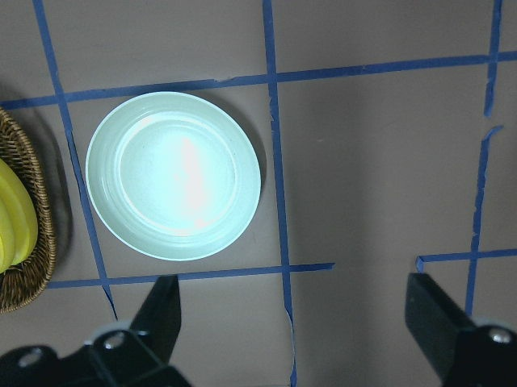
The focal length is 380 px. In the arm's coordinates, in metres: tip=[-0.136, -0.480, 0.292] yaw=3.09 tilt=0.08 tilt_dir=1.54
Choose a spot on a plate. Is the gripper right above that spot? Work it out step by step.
Plate: pixel (172, 173)
Where the gripper would land: (279, 154)
Error right in the image ~ -0.126 m
Error up in the image ~ -0.020 m
Image right, in the arm's axes = (cos(yaw), sin(yaw)) = (cos(3.09), sin(3.09)) = (-0.999, 0.052)
Image up, in the arm's axes = (-sin(yaw), cos(yaw)) = (-0.052, -0.999)
Move = error right * image right + error up * image up = -0.126 * (-0.999, 0.052) + (-0.020) * (-0.052, -0.999) = (0.127, 0.013) m
Goal = tip + move = (-0.136, -0.480) + (0.127, 0.013) = (-0.009, -0.467) m
Length of the move = sqrt(0.127**2 + 0.013**2) = 0.128 m
Lined up (within 0.02 m)? 0.128 >= 0.02, so no
